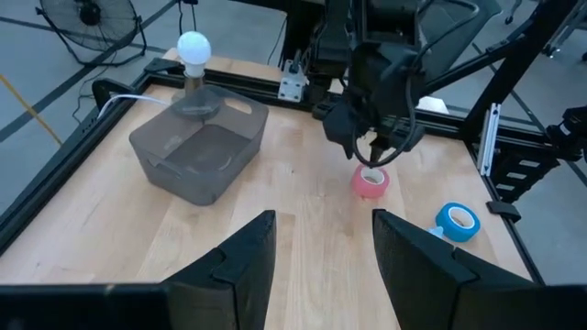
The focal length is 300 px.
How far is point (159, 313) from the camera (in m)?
0.036
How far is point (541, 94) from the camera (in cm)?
287.7
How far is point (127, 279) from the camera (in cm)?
35.6
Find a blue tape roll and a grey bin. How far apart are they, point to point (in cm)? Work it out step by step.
Blue tape roll: at (461, 229), depth ≈ 46.1 cm
Grey bin: at (196, 145), depth ≈ 53.3 cm
Gap across the image ≈ 45.8 cm
Depth gap = 53.3 - 46.1 = 7.2 cm
Total distance = sqrt(gap across the image^2 + depth gap^2) = sqrt(45.8^2 + 7.2^2) = 46.4 cm
